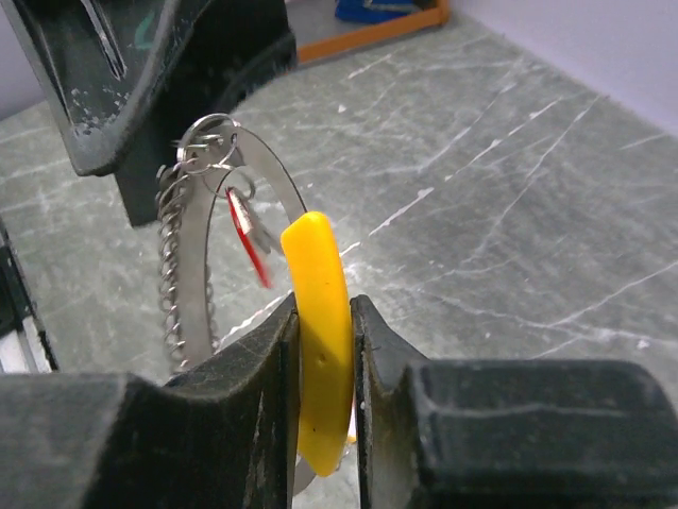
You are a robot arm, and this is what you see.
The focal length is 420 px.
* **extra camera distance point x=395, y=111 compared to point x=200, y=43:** 39.1 centimetres.
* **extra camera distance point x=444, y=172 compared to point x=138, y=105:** 35.1 centimetres.
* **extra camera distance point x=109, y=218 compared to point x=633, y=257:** 8.4 centimetres.
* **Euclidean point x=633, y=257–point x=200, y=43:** 45.2 centimetres.
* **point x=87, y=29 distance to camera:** 15.5 centimetres.
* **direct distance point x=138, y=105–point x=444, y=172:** 40.5 centimetres.
